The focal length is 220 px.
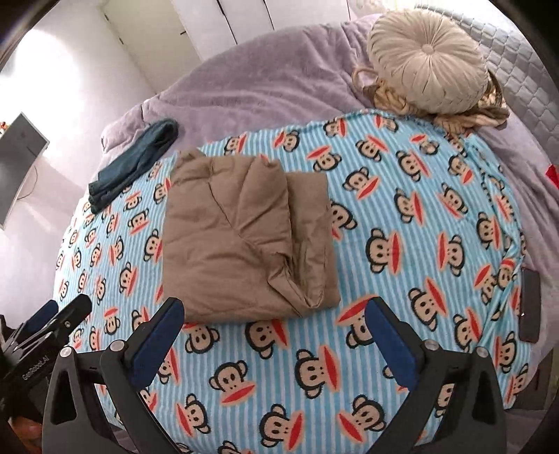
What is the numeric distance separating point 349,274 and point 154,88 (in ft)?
10.582

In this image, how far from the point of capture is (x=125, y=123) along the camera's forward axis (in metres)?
0.763

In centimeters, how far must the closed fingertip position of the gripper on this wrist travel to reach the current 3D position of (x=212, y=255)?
18.1

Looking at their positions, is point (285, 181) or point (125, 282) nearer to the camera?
point (285, 181)

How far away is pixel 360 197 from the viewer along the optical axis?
40.1cm

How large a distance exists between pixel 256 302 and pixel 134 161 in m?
0.703

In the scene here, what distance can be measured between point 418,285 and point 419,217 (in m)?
0.136

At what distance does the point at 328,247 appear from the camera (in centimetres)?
31.2

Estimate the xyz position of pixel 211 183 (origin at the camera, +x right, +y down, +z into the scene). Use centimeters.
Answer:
(-10.6, -9.3, 34.7)

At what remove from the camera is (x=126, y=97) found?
1600mm

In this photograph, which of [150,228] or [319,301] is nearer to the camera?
[319,301]

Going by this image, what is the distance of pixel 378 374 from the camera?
0.823 ft

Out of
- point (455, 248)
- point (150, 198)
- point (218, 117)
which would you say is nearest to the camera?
point (455, 248)

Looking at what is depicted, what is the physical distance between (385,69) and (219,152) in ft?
1.753

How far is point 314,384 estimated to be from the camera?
0.883 ft

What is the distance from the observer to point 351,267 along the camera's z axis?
1.115ft

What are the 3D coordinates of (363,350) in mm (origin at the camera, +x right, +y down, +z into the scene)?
(138, 171, 276)

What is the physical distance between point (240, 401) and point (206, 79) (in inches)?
42.55

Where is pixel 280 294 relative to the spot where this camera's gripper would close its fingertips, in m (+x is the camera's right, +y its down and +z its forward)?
(0.009, 0.037, 0.144)

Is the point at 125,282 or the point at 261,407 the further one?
the point at 125,282

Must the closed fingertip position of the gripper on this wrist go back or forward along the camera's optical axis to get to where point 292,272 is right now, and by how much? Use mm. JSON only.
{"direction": "forward", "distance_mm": 169}

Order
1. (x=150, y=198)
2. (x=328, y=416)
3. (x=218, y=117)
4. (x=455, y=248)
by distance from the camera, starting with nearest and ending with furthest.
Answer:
(x=328, y=416) → (x=455, y=248) → (x=150, y=198) → (x=218, y=117)

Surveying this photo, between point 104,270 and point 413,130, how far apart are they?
0.935 meters

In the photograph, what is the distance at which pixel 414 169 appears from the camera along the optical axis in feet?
1.244

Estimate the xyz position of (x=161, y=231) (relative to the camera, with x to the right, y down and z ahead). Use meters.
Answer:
(-0.273, -0.018, 0.472)

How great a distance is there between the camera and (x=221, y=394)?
28.5cm

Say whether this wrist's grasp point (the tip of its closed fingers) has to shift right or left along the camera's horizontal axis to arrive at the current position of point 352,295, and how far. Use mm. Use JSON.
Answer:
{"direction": "right", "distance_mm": 125}
